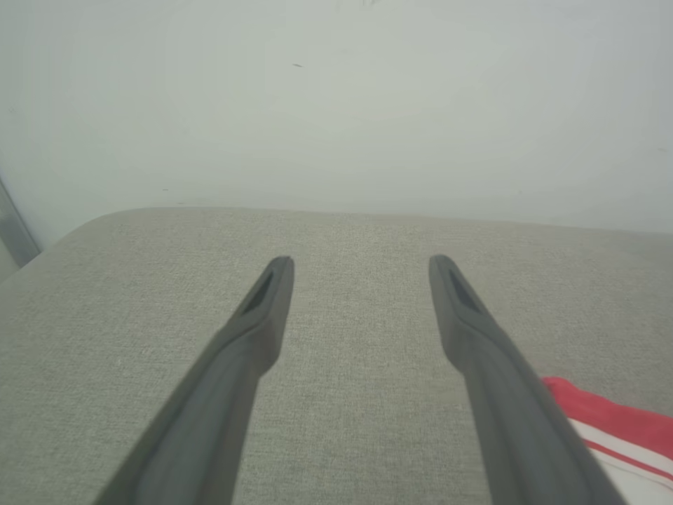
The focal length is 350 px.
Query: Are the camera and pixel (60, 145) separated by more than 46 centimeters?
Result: Yes.
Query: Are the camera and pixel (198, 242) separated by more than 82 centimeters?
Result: No.
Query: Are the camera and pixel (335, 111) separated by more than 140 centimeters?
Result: No.
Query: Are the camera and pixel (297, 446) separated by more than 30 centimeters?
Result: No.
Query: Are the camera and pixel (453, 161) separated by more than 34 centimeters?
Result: Yes.
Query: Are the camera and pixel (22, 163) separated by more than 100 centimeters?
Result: No.
